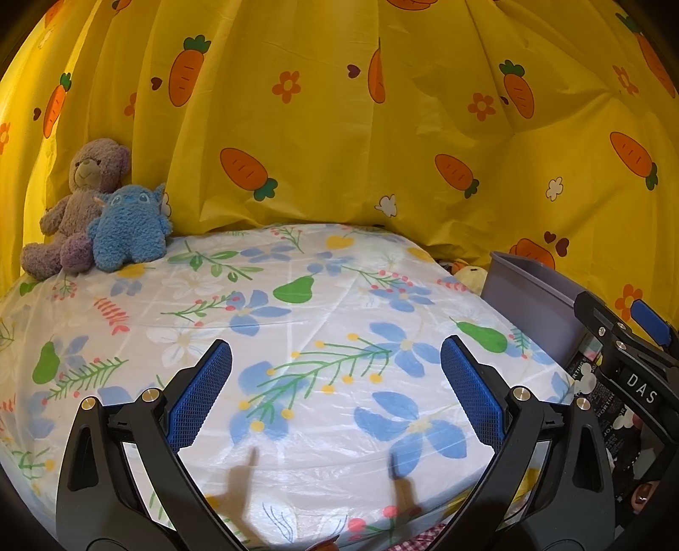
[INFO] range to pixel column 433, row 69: 491 mm
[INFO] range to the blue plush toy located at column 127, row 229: 381 mm
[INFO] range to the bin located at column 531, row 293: 318 mm
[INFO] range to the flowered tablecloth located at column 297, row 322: 325 mm
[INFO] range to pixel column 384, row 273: 467 mm
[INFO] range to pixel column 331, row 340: 298 mm
